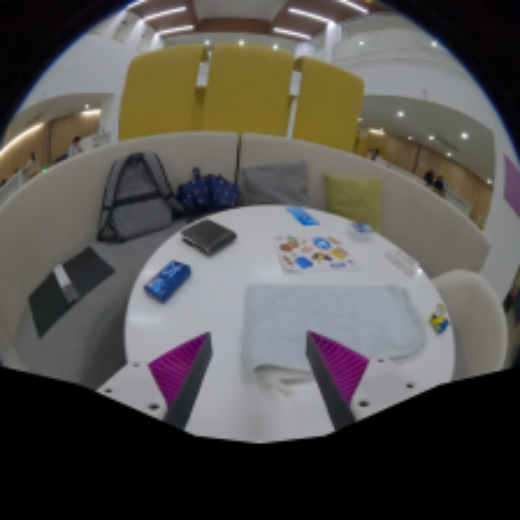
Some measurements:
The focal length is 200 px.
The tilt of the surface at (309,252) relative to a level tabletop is 0 degrees.
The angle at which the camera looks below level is 38 degrees.
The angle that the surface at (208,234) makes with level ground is 5 degrees.
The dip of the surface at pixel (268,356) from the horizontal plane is 19 degrees.
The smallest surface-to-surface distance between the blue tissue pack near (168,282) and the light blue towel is 4.5 in.
